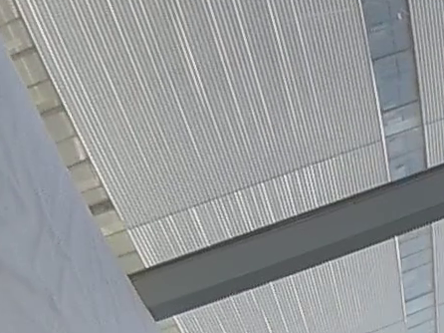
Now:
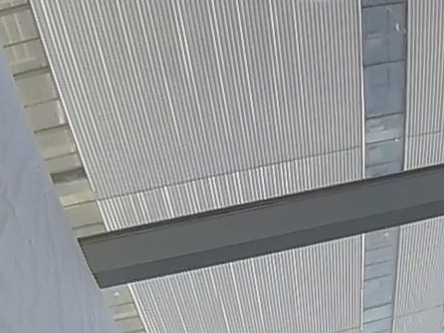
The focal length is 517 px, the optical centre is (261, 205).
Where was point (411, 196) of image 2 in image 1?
[443, 190]
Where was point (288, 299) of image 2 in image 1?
[336, 304]
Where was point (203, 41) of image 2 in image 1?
[220, 65]
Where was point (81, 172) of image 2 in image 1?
[108, 204]
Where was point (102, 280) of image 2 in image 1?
[155, 313]
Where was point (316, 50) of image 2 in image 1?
[331, 57]
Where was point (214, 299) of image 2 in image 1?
[264, 315]
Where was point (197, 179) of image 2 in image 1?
[232, 200]
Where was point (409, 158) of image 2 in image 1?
[431, 146]
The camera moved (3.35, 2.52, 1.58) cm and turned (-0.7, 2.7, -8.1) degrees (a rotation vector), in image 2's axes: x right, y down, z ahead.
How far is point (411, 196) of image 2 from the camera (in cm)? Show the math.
Same point in image 1: (443, 190)
Lens distortion: too large to triangulate
Depth ≈ 156.6 cm
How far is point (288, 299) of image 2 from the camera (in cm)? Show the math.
Same point in image 1: (336, 304)
Lens distortion: small
Without the rotation = (336, 304) rotated by (0.7, -2.7, 8.1) degrees = (297, 305)
Parallax in x = 297 − 288 = 9 px, too small to triangulate
Depth ≈ 173.1 cm
